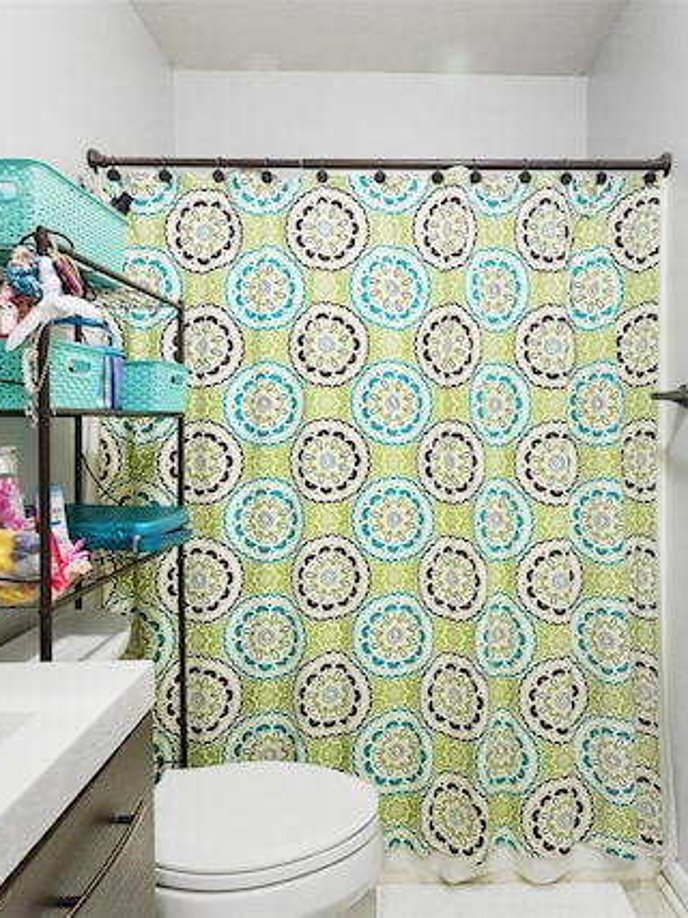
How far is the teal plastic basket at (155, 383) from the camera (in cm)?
149.2
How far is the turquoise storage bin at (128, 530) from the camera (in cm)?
154.3
